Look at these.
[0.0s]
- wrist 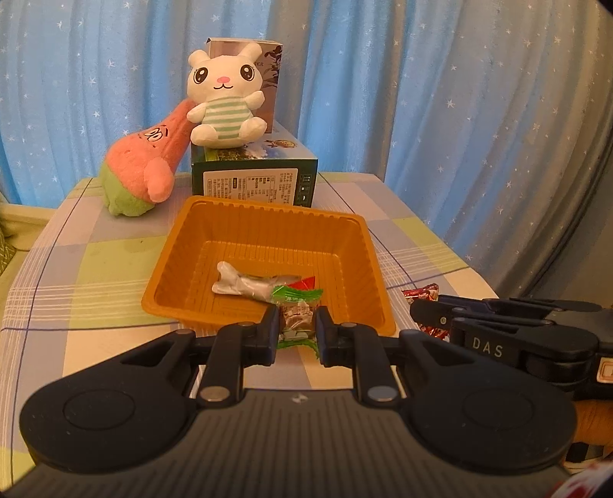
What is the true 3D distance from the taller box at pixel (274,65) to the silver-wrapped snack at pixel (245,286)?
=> Best guess: 15.6 in.
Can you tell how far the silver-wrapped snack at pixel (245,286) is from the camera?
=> The silver-wrapped snack at pixel (245,286) sits about 13.9 in away.
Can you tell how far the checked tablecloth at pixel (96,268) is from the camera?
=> Around 13.9 in.
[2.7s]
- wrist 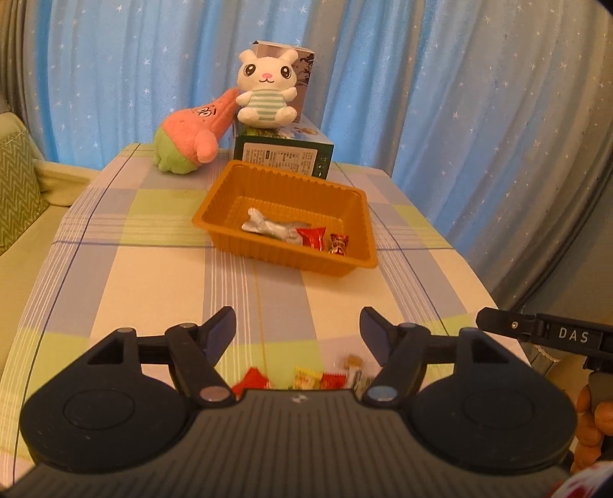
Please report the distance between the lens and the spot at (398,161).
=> The depth is 36.3 in.
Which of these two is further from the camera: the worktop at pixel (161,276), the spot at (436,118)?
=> The spot at (436,118), it's more distant.
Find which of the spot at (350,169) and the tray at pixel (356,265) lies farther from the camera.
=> The spot at (350,169) is more distant.
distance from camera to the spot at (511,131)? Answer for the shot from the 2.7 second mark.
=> I'd say 30.4 in.
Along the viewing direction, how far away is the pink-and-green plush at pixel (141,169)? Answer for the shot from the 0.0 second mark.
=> 16.5 in, roughly.
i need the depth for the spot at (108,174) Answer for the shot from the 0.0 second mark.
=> Looks like 16.3 in.
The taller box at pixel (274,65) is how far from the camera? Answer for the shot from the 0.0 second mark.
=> I'd say 18.0 in.
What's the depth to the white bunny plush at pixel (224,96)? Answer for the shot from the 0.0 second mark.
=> 15.1 in, roughly.
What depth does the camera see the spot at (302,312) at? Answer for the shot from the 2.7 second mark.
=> About 15.2 in from the camera.
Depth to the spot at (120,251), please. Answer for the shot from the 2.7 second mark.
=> Depth: 15.2 in.
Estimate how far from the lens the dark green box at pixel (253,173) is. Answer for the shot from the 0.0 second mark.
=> Somewhere near 17.0 in.
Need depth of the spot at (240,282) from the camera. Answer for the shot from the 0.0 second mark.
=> Somewhere near 13.9 in.
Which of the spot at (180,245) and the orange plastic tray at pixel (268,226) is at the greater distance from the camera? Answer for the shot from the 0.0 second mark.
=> That's the orange plastic tray at pixel (268,226).
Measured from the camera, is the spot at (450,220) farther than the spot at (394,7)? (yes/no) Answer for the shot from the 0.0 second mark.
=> yes
